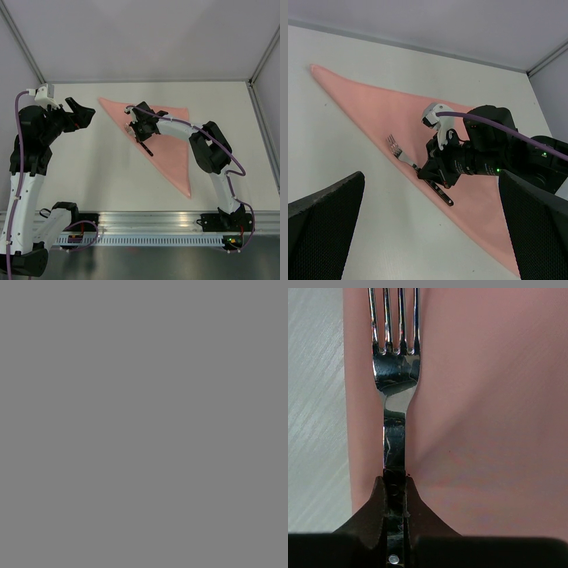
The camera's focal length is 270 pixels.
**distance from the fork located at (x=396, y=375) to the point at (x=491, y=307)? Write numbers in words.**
six centimetres

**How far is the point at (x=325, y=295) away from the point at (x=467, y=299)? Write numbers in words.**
seven centimetres

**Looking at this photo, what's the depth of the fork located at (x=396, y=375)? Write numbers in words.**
fourteen centimetres

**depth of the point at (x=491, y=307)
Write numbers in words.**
thirteen centimetres

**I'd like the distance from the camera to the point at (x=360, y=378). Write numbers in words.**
fourteen centimetres

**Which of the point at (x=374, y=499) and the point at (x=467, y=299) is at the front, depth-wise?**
the point at (x=374, y=499)

